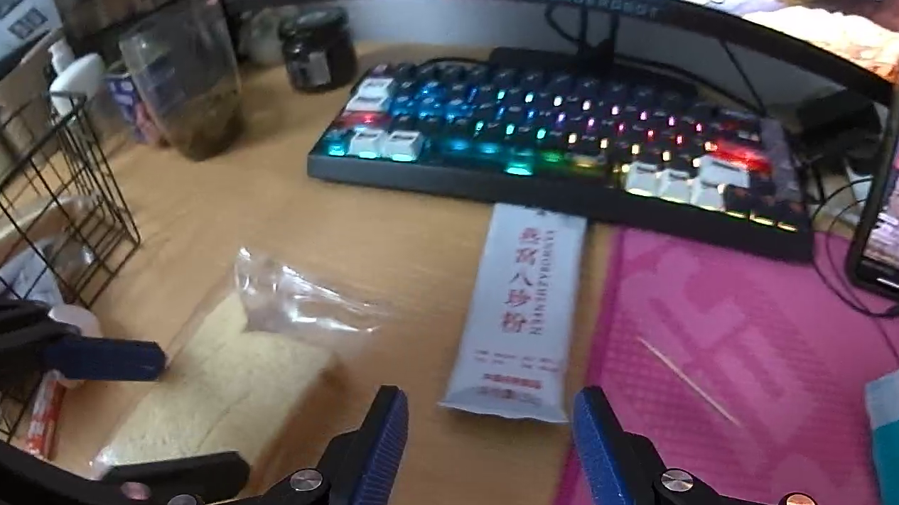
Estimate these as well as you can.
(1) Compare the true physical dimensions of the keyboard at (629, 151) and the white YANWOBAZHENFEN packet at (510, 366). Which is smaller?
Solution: white YANWOBAZHENFEN packet
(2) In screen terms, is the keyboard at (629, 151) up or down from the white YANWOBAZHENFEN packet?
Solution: up
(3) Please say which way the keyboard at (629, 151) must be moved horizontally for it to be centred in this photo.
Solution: left
